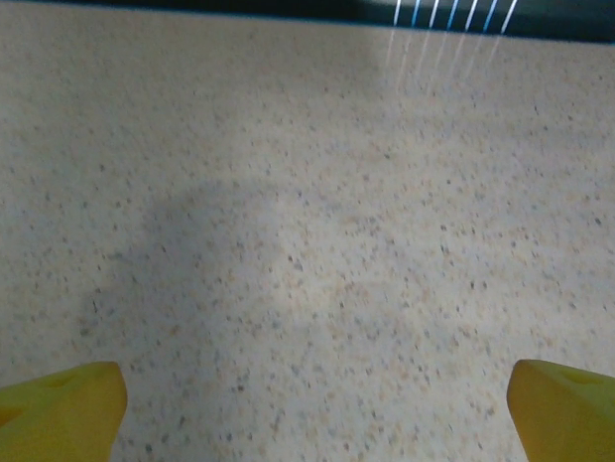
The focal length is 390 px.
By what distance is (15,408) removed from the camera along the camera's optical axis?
69 mm

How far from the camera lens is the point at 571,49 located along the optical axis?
369mm

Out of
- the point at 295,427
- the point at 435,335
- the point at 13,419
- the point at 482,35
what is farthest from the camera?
the point at 482,35

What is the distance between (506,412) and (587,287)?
0.092 meters

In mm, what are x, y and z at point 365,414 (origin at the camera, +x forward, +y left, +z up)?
(169, -26, -81)

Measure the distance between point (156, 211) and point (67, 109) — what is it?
5.19 inches

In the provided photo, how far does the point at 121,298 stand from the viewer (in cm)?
20.0

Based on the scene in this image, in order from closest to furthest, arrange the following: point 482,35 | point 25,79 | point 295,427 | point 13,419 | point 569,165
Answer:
point 13,419 → point 295,427 → point 569,165 → point 25,79 → point 482,35

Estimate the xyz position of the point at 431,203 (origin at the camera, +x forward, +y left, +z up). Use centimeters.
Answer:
(24.5, -7.9, 1.7)

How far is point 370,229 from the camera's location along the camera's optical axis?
0.759ft

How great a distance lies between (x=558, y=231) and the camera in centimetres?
23.4

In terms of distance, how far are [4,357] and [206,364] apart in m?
0.095

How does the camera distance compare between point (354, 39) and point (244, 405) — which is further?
point (354, 39)

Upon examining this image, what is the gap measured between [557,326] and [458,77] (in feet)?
0.739

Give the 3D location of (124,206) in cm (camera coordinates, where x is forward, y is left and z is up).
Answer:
(23.7, 11.2, 1.5)

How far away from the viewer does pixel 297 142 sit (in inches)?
10.86

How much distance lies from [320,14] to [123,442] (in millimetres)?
409

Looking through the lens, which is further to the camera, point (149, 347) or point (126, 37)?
point (126, 37)

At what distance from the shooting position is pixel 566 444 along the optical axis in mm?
73

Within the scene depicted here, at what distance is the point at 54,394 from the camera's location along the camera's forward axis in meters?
0.073

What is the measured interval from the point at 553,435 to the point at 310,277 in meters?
0.143

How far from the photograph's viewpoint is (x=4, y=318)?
19.1 centimetres

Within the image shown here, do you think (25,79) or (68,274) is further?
(25,79)
